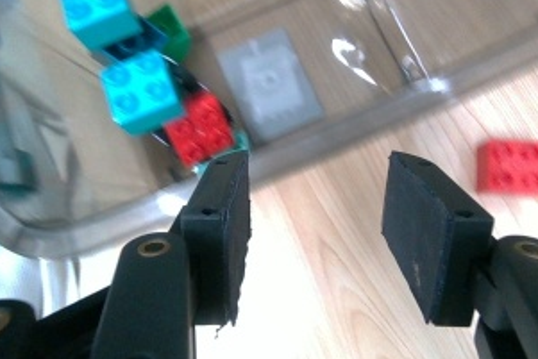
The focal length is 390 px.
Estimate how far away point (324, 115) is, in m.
0.258
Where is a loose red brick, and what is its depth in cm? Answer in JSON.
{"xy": [512, 166], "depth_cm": 22.5}
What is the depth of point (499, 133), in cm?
24.8
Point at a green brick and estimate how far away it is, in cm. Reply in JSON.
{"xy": [168, 31], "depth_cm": 24.9}
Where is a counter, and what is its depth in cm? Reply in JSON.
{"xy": [329, 274], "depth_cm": 24.2}
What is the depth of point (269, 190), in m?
0.255
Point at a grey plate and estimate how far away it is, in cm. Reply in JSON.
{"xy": [269, 84], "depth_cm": 26.4}
